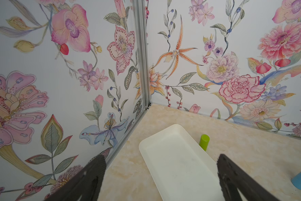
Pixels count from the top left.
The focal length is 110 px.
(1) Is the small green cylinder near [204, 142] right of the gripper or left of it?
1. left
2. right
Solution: 2. right
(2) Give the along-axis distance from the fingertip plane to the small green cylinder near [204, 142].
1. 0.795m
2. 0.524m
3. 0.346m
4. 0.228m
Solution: 4. 0.228m
